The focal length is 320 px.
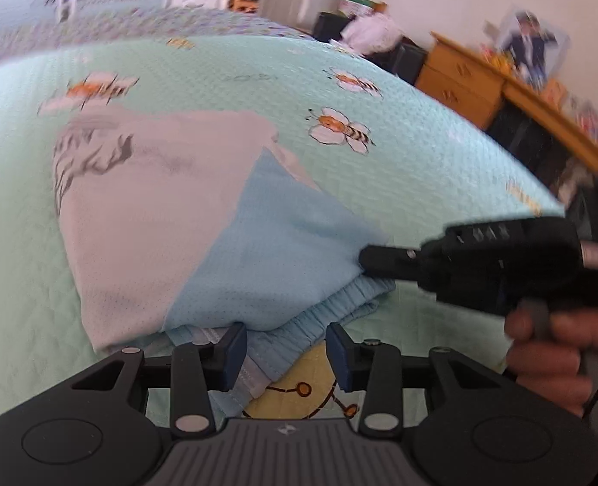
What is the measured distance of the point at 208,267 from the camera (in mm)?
180

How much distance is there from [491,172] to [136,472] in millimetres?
664

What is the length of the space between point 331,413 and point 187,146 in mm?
237

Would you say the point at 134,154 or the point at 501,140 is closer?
the point at 134,154

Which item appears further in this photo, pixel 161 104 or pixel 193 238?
pixel 161 104

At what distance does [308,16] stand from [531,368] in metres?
2.893

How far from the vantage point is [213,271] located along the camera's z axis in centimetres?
17.9

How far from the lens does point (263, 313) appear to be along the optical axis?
173 millimetres

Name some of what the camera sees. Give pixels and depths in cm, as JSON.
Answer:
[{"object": "mint bedspread", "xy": [421, 166], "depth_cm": 43.3}, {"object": "wooden dresser", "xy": [464, 76], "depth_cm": 119.2}]

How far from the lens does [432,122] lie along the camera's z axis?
2.078 feet

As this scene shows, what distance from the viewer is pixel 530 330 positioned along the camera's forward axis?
0.513 feet

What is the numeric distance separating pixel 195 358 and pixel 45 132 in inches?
14.39

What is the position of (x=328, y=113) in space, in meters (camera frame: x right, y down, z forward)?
(0.048, -0.205, 0.478)

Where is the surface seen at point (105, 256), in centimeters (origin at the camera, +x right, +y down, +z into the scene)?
(-11.3, 0.7, 16.3)

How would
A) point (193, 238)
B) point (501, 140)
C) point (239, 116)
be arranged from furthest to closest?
point (501, 140), point (239, 116), point (193, 238)

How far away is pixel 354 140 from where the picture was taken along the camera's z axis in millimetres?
424

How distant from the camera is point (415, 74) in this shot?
4.537ft

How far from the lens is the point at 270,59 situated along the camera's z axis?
660 mm
